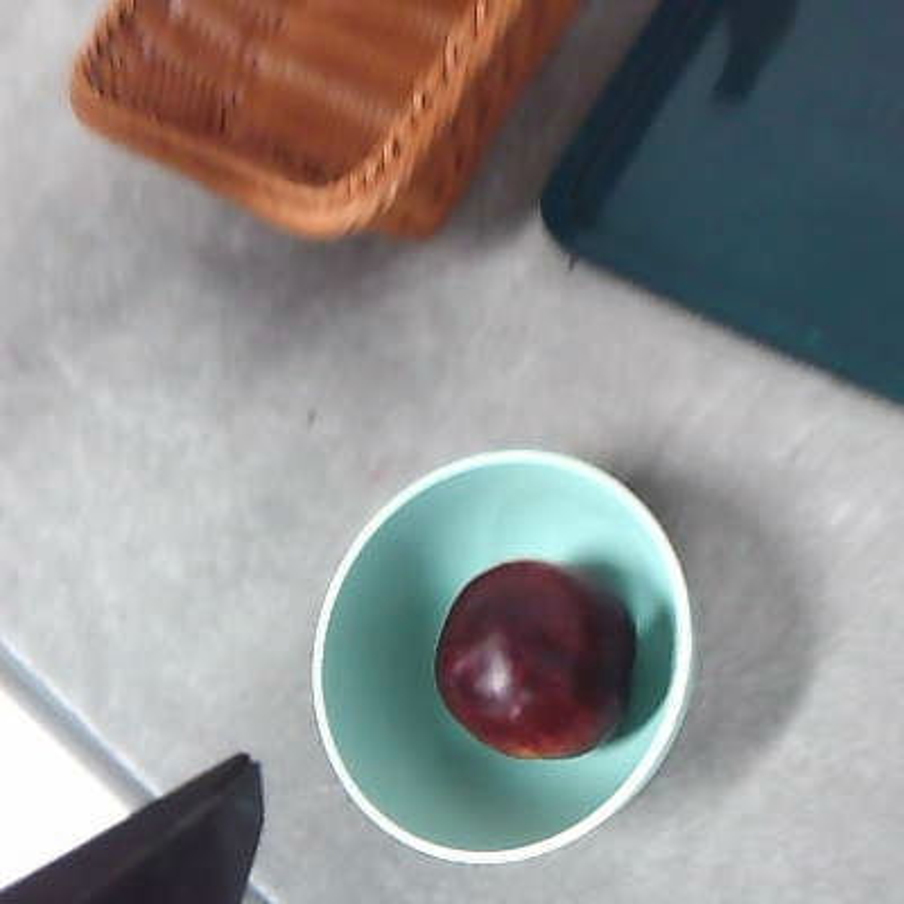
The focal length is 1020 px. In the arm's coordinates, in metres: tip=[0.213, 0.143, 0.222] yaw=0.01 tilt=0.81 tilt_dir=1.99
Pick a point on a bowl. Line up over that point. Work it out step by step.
Bowl: at (394, 762)
Where the gripper would land: (860, 867)
Offset right in the picture ≈ -0.134 m
Offset up in the picture ≈ 0.030 m
Picture right, in the arm's axes = (cos(yaw), sin(yaw)) = (cos(0.01), sin(0.01)) = (1.000, 0.010)
Picture up, in the arm's axes = (-sin(yaw), cos(yaw)) = (-0.010, 1.000)
Move = offset right × picture right + offset up × picture up = -0.134 × (1.000, 0.010) + 0.030 × (-0.010, 1.000) = (-0.134, 0.029) m
Goal = tip + move = (0.213, 0.143) + (-0.134, 0.029) = (0.079, 0.172) m
Distance to move = √((-0.134)² + 0.029²) = 0.137 m
Lined up before the move (within 0.02 m)? 0.137 ≥ 0.02, so no
